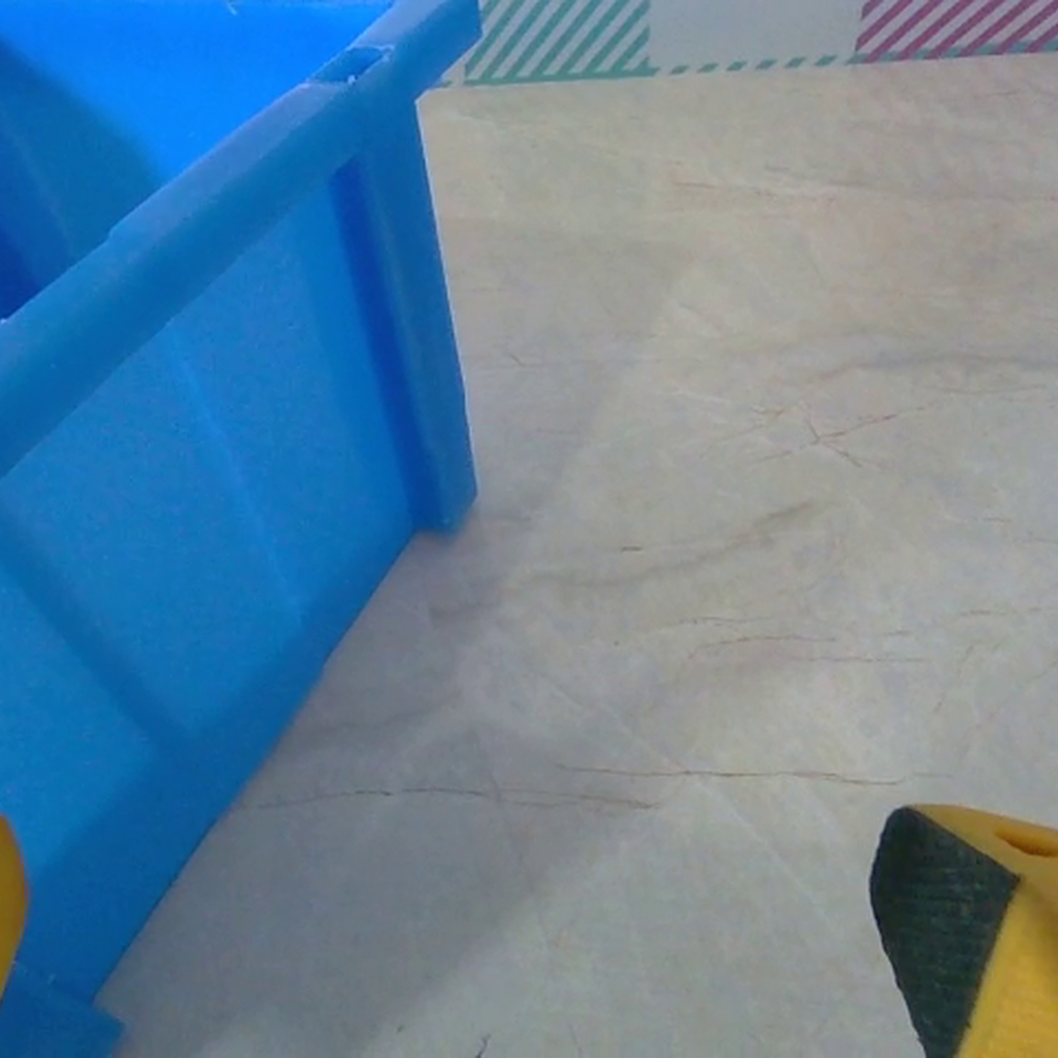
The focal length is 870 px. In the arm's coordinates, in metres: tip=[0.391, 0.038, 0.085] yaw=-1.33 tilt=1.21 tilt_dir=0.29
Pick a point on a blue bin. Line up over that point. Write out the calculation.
Blue bin: at (102, 380)
Spot straight below the gripper: (508, 1028)
Offset right in the picture ~ -0.039 m
Offset up in the picture ~ 0.050 m
Picture right, in the arm's axes = (cos(yaw), sin(yaw)) = (cos(-1.33), sin(-1.33)) = (0.238, -0.971)
Picture up, in the arm's axes = (-sin(yaw), cos(yaw)) = (0.971, 0.238)
Move = offset right * picture right + offset up * picture up = -0.039 * (0.238, -0.971) + 0.050 * (0.971, 0.238) = (0.039, 0.050) m
Target = tip + move = (0.391, 0.038) + (0.039, 0.050) = (0.430, 0.088) m
Length of the move = sqrt(0.039**2 + 0.050**2) = 0.063 m
Lined up already (within 0.02 m)? 0.063 >= 0.02, so no
